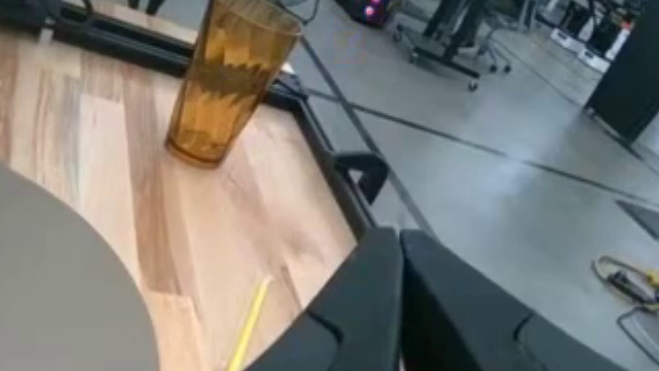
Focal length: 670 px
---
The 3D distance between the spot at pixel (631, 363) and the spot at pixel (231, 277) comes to 8.2 feet.
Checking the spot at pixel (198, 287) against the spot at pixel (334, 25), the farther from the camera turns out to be the spot at pixel (334, 25).
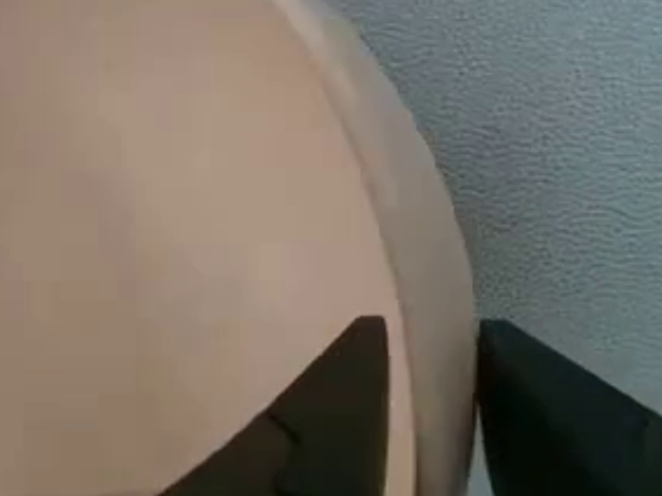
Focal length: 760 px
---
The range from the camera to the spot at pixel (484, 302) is 0.5 feet.
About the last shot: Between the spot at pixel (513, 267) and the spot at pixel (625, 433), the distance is 0.3 feet.
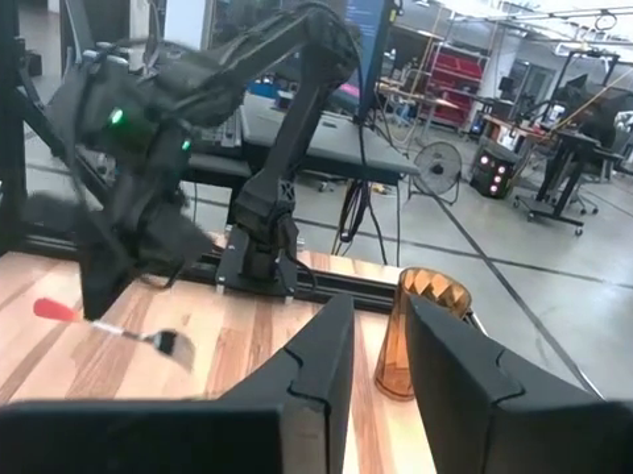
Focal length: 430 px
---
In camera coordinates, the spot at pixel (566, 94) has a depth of 14.1 feet.
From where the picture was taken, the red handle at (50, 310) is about 1.8 feet away.
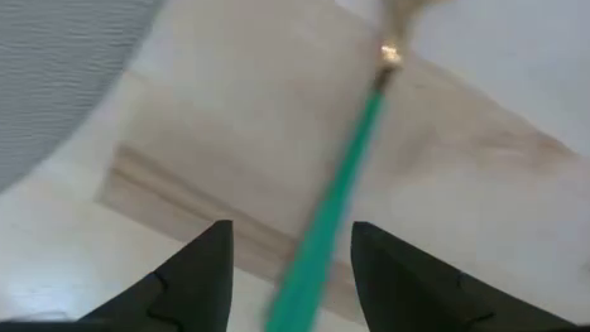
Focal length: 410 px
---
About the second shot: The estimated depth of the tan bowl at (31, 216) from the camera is 0.5 feet.
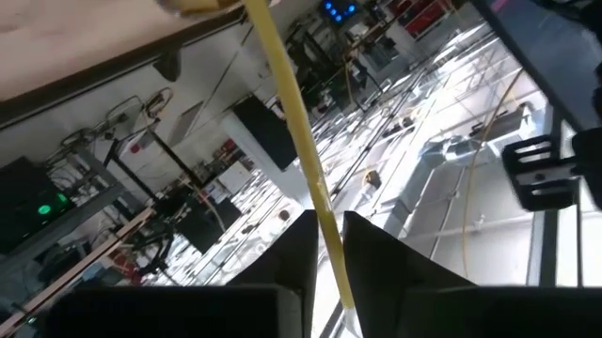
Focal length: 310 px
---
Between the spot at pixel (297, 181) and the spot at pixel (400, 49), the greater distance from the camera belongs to the spot at pixel (297, 181).
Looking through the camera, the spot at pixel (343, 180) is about 16.2 feet away.
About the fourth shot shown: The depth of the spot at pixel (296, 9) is 0.4 feet.
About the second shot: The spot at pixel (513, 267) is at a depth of 0.5 feet.
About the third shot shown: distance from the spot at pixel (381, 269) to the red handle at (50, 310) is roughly 1.7 feet
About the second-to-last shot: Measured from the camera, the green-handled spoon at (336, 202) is 0.4 feet away.
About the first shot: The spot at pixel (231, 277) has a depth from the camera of 1.7 feet.
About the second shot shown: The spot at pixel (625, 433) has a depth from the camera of 0.2 feet.
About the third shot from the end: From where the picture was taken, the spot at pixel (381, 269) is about 2.7 feet away.
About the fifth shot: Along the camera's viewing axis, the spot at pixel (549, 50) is 1.9 feet out.
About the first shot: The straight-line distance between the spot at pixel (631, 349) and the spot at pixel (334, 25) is 9.4 feet.
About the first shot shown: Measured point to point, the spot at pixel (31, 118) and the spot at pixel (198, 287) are 0.7 feet apart.
